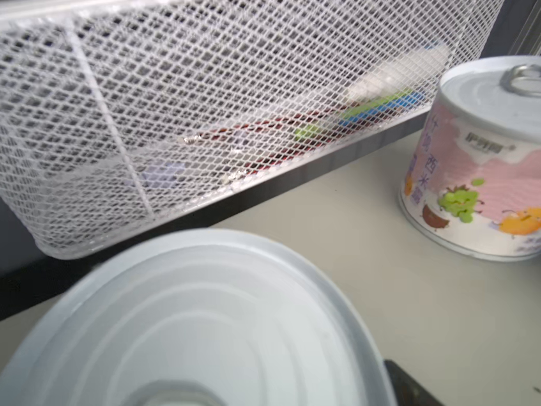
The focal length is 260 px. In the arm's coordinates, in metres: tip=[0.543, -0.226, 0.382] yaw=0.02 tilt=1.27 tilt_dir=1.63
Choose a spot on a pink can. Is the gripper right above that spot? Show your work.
Pink can: at (516, 157)
Going straight down, the gripper lands at: (247, 391)
Offset right in the picture: about 0.111 m
Offset up in the picture: about 0.057 m
Picture right, in the arm's axes = (cos(yaw), sin(yaw)) = (cos(0.02), sin(0.02)) = (1.000, 0.020)
Picture up, in the arm's axes = (-sin(yaw), cos(yaw)) = (-0.020, 1.000)
Move = offset right * picture right + offset up * picture up = 0.111 * (1.000, 0.020) + 0.057 * (-0.020, 1.000) = (0.110, 0.059) m
New position = tip + move = (0.543, -0.226) + (0.110, 0.059) = (0.653, -0.167) m
Distance to move = sqrt(0.110^2 + 0.059^2) = 0.125 m
Lined up (within 0.02 m)? 0.125 >= 0.02, so no
